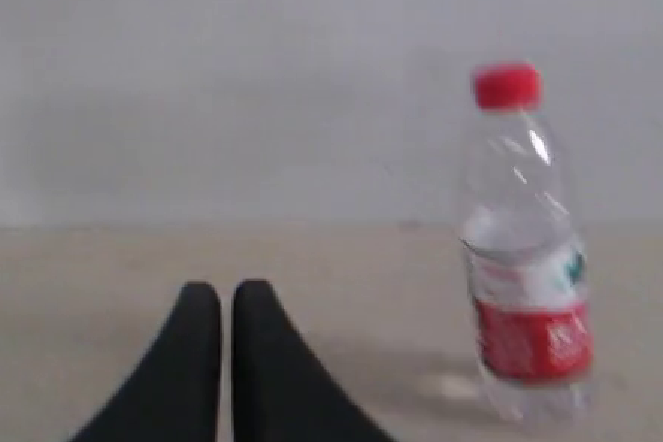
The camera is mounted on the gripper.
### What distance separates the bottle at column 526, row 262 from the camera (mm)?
416

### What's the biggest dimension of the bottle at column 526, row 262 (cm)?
21.6

